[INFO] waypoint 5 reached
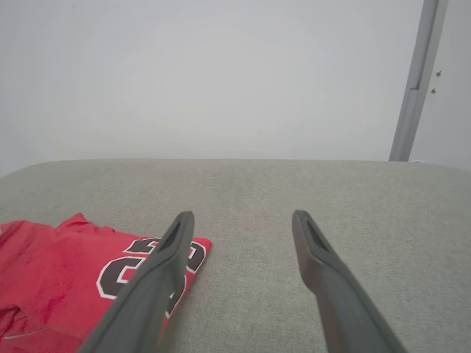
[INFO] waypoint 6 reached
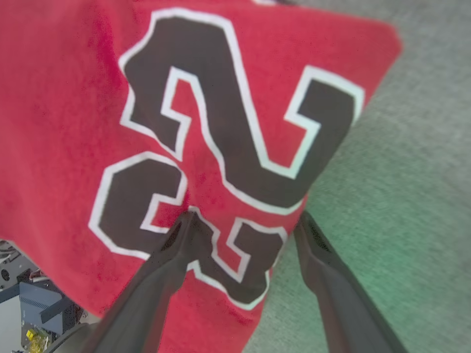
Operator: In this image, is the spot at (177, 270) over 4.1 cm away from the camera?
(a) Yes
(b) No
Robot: (a)
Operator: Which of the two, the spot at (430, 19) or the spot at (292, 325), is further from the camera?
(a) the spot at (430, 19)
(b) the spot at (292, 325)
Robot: (b)
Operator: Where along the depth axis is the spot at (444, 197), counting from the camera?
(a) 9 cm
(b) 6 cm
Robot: (a)
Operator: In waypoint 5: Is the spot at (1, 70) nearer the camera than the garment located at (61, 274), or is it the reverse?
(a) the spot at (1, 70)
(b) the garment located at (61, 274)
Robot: (b)
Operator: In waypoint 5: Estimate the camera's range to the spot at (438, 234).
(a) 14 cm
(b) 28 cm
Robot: (b)
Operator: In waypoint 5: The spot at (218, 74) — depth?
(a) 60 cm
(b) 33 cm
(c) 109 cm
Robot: (a)
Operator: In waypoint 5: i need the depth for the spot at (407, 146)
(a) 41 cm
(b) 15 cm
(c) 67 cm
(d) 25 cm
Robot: (c)
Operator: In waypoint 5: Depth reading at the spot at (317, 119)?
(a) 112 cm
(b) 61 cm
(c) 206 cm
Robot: (b)
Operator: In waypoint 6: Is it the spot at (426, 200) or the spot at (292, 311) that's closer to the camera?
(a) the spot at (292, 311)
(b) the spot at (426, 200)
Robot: (b)
